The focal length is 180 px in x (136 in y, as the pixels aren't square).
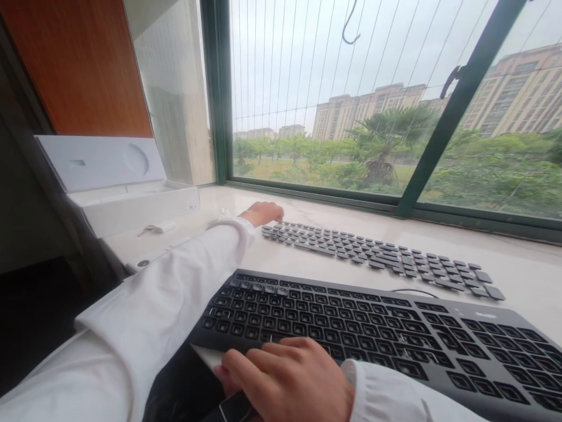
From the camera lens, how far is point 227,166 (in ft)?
3.622

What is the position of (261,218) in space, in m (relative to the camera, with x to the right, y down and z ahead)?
(-0.048, 0.021, 0.419)

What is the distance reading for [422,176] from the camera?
2.145ft

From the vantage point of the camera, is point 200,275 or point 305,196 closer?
point 200,275

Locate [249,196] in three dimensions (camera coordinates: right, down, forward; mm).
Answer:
(-194, -116, 1048)

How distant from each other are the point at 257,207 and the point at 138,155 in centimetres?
58.0

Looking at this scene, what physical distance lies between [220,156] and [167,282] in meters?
1.059

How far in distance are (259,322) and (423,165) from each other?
2.289 ft

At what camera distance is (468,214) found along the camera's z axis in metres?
0.686

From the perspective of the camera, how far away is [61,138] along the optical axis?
1.346ft

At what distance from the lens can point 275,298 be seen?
11.10 inches

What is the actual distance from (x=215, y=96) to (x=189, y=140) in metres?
0.996

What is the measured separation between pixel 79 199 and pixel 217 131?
2.619ft

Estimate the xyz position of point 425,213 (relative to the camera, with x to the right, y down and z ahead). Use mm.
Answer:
(456, 8, 714)

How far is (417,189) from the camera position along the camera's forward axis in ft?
2.219

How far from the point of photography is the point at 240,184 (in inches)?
43.47

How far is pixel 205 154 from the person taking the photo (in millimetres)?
1623

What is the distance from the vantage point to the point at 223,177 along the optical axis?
111.9cm

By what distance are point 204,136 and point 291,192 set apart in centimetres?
117.2
